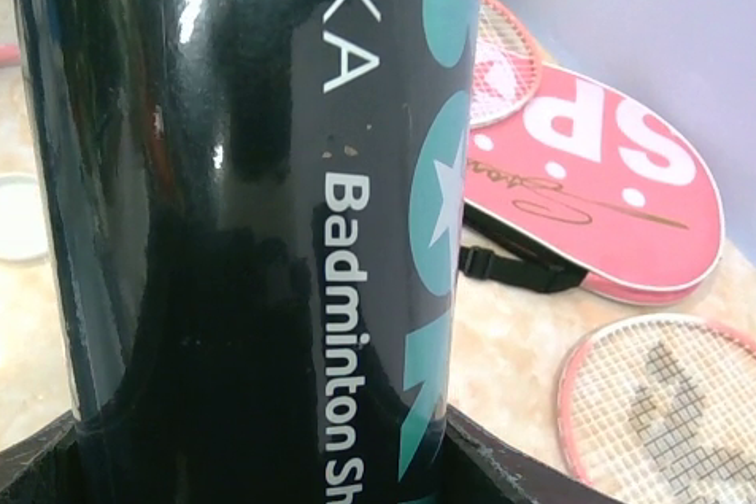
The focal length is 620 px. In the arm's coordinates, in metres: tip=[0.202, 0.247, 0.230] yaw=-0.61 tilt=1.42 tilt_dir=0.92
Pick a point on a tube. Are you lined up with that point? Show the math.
Tube: at (250, 100)
Spot straight below the gripper: (271, 406)
Error right in the picture ≈ -0.024 m
Error up in the picture ≈ -0.002 m
Picture right, in the arm's axes = (cos(yaw), sin(yaw)) = (cos(-0.61), sin(-0.61)) = (0.820, -0.573)
Picture up, in the arm's axes = (-sin(yaw), cos(yaw)) = (0.573, 0.820)
Move = error right * picture right + error up * picture up = -0.024 * (0.820, -0.573) + (-0.002) * (0.573, 0.820) = (-0.021, 0.012) m
Goal = tip + move = (0.202, 0.247) + (-0.021, 0.012) = (0.181, 0.259) m
Length of the move = sqrt((-0.021)^2 + 0.012^2) = 0.024 m
Lined up (within 0.02 m)? 0.024 >= 0.02, so no
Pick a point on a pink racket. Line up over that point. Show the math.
Pink racket: at (674, 407)
Spot straight below the gripper: (271, 406)
Error right in the picture ≈ 0.357 m
Error up in the picture ≈ 0.119 m
Picture right, in the arm's axes = (cos(yaw), sin(yaw)) = (cos(-0.61), sin(-0.61)) = (0.820, -0.573)
Picture up, in the arm's axes = (-sin(yaw), cos(yaw)) = (0.573, 0.820)
Move = error right * picture right + error up * picture up = 0.357 * (0.820, -0.573) + 0.119 * (0.573, 0.820) = (0.361, -0.107) m
Goal = tip + move = (0.202, 0.247) + (0.361, -0.107) = (0.563, 0.140) m
Length of the move = sqrt(0.361^2 + (-0.107)^2) = 0.377 m
Lined up to begin with (within 0.02 m)? 0.377 >= 0.02, so no
